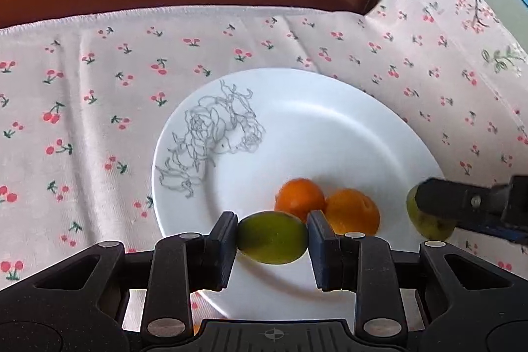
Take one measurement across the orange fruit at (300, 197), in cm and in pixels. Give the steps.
Actual span ≈ 2.7 cm
Edges: (280, 189), (323, 208)
Span in pixels = √((323 − 280)² + (208 − 189)²) = 47 px
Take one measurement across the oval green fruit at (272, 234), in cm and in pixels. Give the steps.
Actual span ≈ 2.2 cm
Edges: (272, 210), (272, 264)
Span in pixels = 264 − 210 = 54 px
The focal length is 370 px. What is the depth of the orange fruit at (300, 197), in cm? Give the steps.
Distance from the camera = focal length × actual span ÷ span in pixels = 370 × 2.7 ÷ 47 = 21.3 cm
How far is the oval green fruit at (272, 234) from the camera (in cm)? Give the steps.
Distance from the camera = focal length × actual span ÷ span in pixels = 370 × 2.2 ÷ 54 = 15.1 cm
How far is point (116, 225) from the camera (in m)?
0.18
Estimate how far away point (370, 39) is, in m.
0.39
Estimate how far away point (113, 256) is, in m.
0.09
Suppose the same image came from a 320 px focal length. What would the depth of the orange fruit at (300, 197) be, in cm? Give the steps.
Distance from the camera = focal length × actual span ÷ span in pixels = 320 × 2.7 ÷ 47 = 18.4 cm
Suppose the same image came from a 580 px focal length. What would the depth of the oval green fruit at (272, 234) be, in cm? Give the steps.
Distance from the camera = focal length × actual span ÷ span in pixels = 580 × 2.2 ÷ 54 = 23.6 cm
